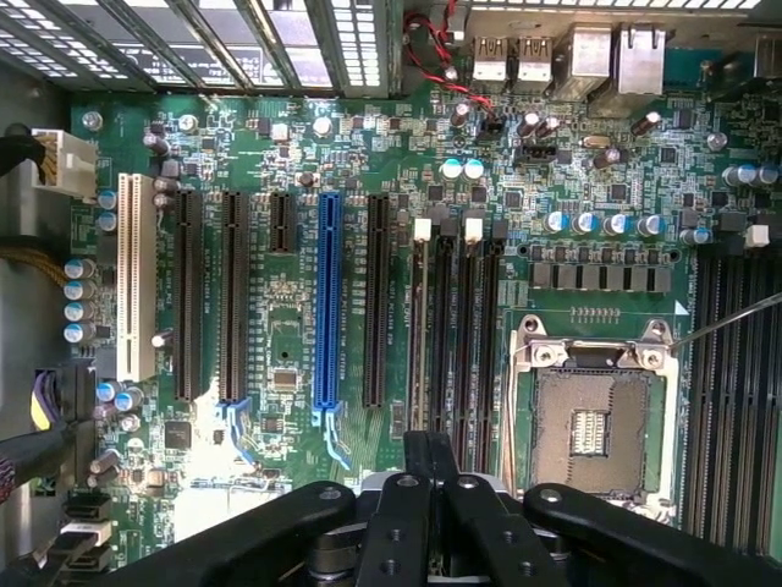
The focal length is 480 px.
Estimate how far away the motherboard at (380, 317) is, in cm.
20.9
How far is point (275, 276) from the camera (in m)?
0.21
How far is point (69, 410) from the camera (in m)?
0.19
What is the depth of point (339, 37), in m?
0.15
